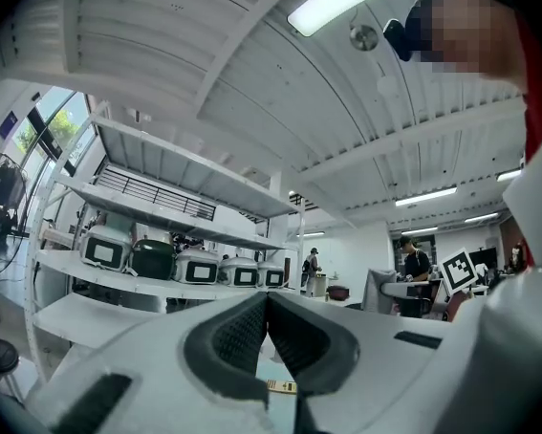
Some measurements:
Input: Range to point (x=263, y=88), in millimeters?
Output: 1250
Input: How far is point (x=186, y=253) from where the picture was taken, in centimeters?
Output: 89.6
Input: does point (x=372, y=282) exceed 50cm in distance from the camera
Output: no
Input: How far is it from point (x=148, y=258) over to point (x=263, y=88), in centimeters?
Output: 187.5
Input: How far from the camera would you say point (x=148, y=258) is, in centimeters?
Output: 71.8
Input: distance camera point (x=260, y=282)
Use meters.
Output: 1.220
